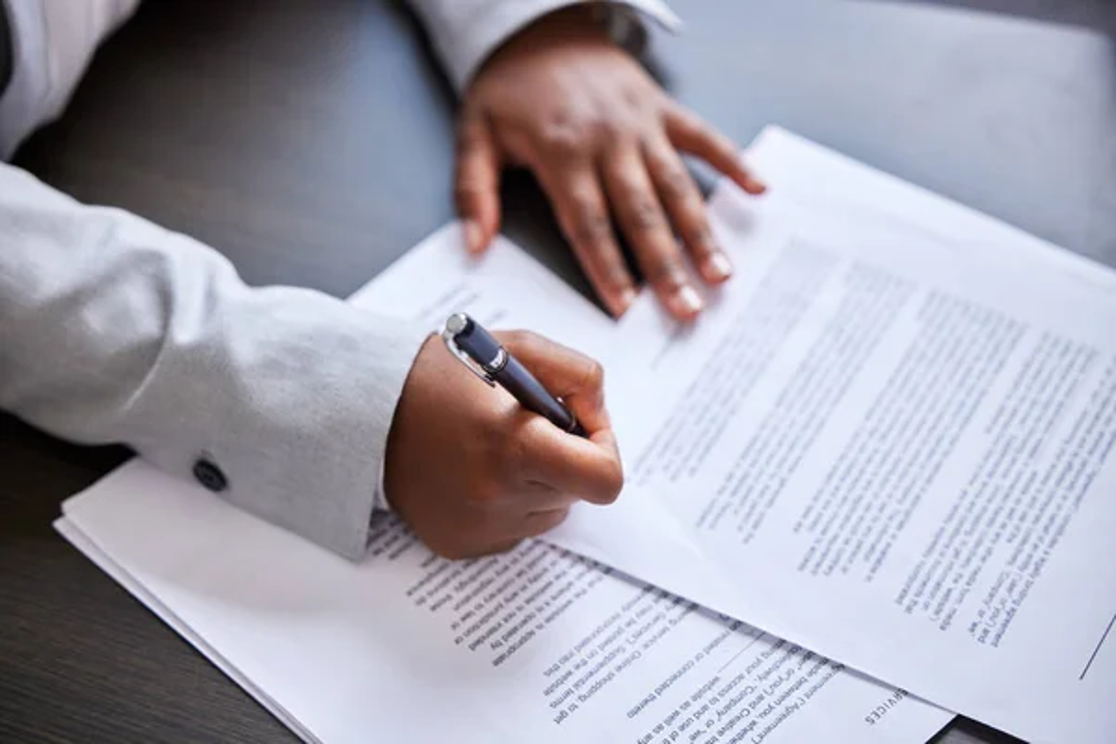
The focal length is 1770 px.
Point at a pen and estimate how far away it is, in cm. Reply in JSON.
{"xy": [504, 371], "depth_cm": 73.0}
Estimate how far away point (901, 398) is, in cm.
82.6
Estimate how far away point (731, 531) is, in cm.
78.3
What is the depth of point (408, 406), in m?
0.779
